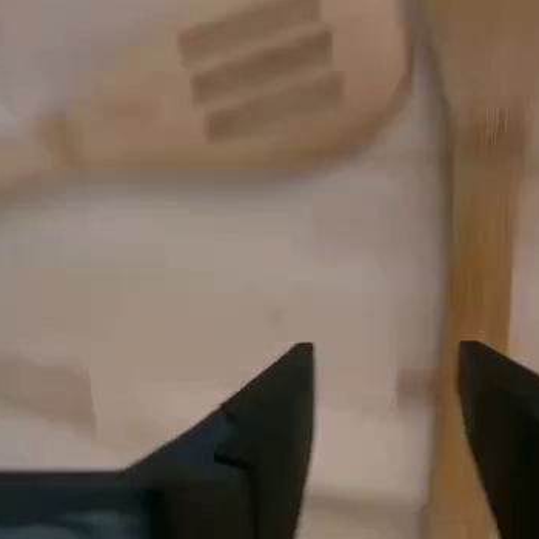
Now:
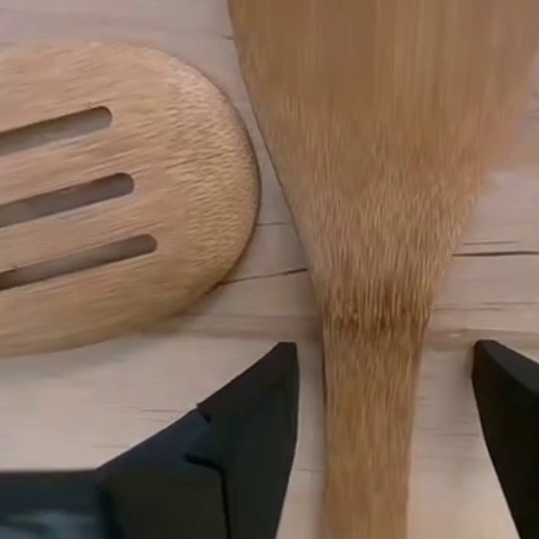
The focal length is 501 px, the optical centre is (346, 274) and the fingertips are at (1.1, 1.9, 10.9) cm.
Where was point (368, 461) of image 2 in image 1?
[483, 263]
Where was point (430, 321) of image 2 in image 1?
[531, 145]
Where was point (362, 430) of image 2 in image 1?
[480, 234]
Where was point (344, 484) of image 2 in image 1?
[464, 281]
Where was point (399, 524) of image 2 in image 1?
[506, 314]
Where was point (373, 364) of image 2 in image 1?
[490, 178]
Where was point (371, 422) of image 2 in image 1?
[487, 229]
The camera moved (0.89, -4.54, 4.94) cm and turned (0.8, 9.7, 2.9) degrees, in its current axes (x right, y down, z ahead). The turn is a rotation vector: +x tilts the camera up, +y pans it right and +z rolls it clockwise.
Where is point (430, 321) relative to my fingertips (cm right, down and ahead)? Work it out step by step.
In image 1: (531, 145)
Lens distortion: small
Corrected for the turn = (531, 145) rotated by (-0.8, -9.7, -2.9) degrees = (433, 151)
Disparity in y = 151 − 321 = -170 px
Pixels from centre = 151 − 274 = -123 px
Depth = (focal length × move down − pixels from centre × move ahead) / disparity = (501 × (-4.54) − (-123) × 4.94) / (-170) = (-2274.54 − (-607.62)) / (-170) = -1666.92 / (-170) = 9.8 cm
Right of the camera = (x − centre x) × depth / focal length = (430 − 346) × 9.8 / 501 = 1.6 cm
Down from the camera = (y − centre y) × depth / focal length = (321 − 274) × 9.8 / 501 = 0.9 cm
Offset = (right, down, depth) − fingertips = (1.6, 0.9, 9.8) − (1.1, 1.9, 10.9) = (0.5, -1.0, -1.1) cm
If I closed now, would that point be between the fingertips? maybe
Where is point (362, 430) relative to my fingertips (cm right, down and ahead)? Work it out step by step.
In image 1: (480, 234)
Lens distortion: small
Corrected for the turn = (480, 234) rotated by (-0.8, -9.7, -2.9) degrees = (390, 238)
Disparity in y = 238 − 430 = -192 px
Pixels from centre = 238 − 274 = -36 px
Depth = (focal length × move down − pixels from centre × move ahead) / disparity = (501 × (-4.54) − (-36) × 4.94) / (-192) = (-2274.54 − (-177.84)) / (-192) = -2096.7 / (-192) = 10.9 cm
Right of the camera = (x − centre x) × depth / focal length = (362 − 346) × 10.9 / 501 = 0.3 cm
Down from the camera = (y − centre y) × depth / focal length = (430 − 274) × 10.9 / 501 = 3.4 cm
Offset = (right, down, depth) − fingertips = (0.3, 3.4, 10.9) − (1.1, 1.9, 10.9) = (-0.8, 1.5, 0.0) cm
If I closed now, would that point be between the fingertips? maybe
